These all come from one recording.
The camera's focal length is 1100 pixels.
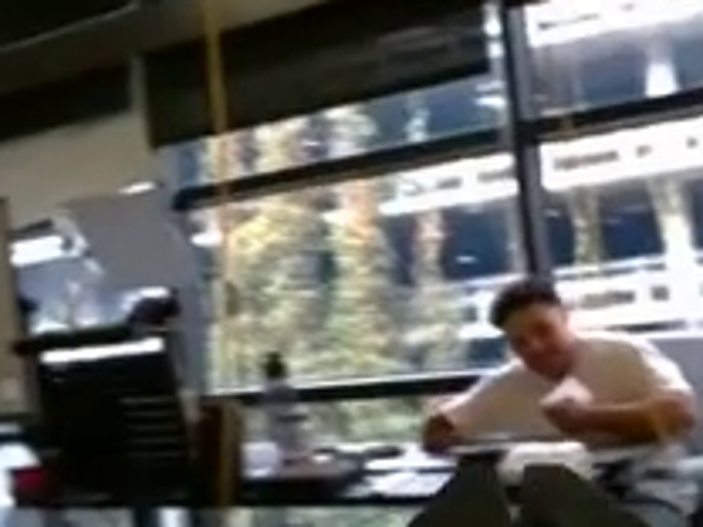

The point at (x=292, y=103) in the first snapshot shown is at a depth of 3.90 m.
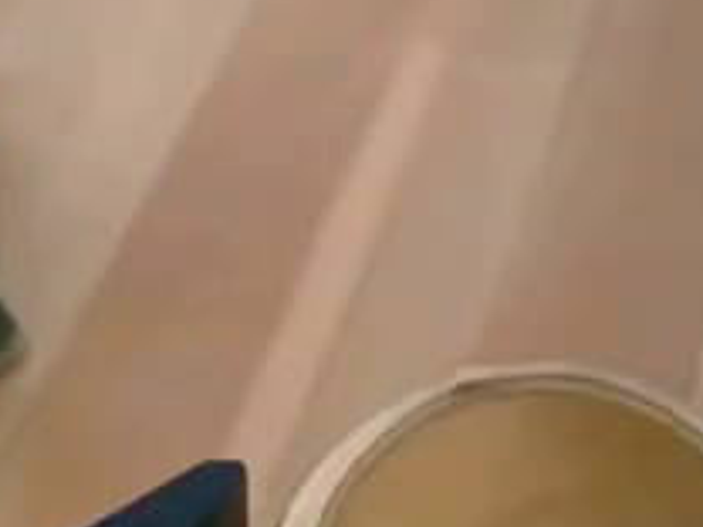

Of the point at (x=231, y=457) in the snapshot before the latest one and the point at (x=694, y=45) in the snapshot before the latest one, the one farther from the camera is the point at (x=694, y=45) in the snapshot before the latest one.
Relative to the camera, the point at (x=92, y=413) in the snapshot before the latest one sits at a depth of 2.67 m.
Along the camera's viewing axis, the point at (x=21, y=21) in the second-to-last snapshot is 4.49 m out.
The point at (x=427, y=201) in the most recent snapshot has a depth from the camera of 0.27 m.
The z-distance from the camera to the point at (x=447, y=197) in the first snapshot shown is 3.62 m.
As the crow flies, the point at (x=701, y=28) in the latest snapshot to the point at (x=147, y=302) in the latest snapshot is 0.16 m.
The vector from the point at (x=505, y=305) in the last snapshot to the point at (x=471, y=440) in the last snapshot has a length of 0.14 m.
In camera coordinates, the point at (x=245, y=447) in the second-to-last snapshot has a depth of 2.60 m.
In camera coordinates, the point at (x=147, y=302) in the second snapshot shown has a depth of 0.26 m.
